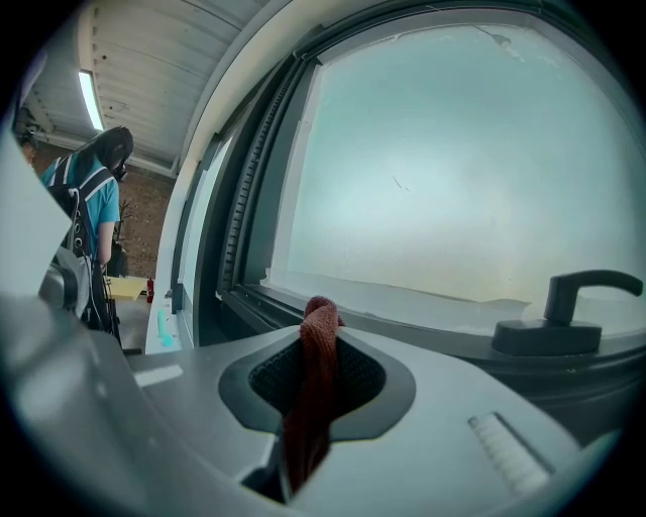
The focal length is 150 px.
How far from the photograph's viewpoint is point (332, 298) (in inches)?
7.69

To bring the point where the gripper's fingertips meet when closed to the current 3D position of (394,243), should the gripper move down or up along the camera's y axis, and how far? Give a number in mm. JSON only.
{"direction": "up", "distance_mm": 64}

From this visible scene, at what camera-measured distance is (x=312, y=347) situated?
0.268 feet

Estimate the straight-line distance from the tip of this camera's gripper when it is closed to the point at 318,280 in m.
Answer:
0.109

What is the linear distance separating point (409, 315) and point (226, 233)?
291 millimetres

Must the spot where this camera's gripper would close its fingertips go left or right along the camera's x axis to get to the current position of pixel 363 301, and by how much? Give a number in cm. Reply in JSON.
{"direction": "right", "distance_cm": 5.3}

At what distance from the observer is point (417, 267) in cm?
14.0

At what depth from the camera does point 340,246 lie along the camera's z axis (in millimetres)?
200

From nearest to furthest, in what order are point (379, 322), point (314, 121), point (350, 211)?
point (379, 322) → point (350, 211) → point (314, 121)

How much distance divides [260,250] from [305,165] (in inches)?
7.33

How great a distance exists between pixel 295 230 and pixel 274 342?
206 mm

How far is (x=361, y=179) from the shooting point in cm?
19.5

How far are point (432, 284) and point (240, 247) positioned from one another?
0.910 ft

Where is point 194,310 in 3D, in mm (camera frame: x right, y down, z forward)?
(-259, 114, 242)

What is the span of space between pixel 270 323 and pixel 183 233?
78.97 inches

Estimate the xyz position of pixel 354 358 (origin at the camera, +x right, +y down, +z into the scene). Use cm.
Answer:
(1.7, 5.7, 7.2)

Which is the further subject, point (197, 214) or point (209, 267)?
point (197, 214)

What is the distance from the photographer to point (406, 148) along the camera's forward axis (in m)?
0.160

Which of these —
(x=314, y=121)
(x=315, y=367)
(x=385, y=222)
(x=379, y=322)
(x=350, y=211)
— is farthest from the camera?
(x=314, y=121)

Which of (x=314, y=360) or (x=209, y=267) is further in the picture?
(x=209, y=267)

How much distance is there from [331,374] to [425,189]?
19.1cm

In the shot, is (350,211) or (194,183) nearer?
(350,211)

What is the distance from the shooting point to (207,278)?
0.232 m

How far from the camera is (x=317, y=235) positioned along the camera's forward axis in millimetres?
228

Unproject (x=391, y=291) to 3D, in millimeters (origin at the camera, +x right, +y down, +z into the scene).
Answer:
(72, 40, 152)

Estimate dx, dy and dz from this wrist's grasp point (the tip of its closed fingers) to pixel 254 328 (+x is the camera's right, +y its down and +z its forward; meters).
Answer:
(-0.068, 0.029, 0.042)

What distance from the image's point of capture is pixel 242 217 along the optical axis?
24.6 centimetres
